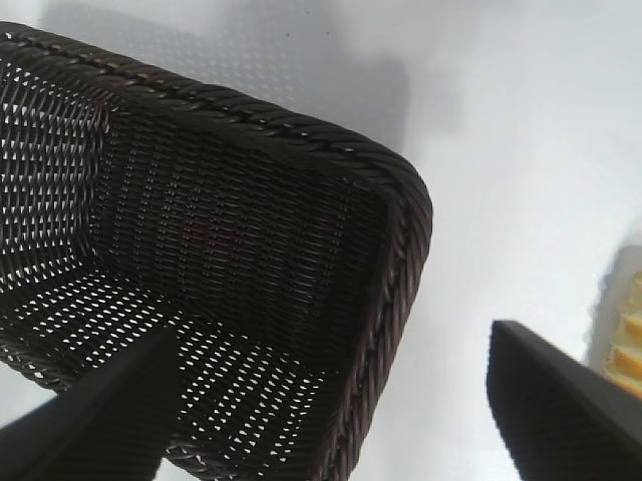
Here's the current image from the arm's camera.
depth of the loaf near x=628, y=336
(1) 14.5 cm
(2) 25.0 cm
-> 2
Nearer to camera: the surface at x=61, y=166, or the surface at x=518, y=175?
(1) the surface at x=518, y=175
(2) the surface at x=61, y=166
-> 1
Say the depth of the surface at x=331, y=335.
(1) 16.1 cm
(2) 32.2 cm
-> 2
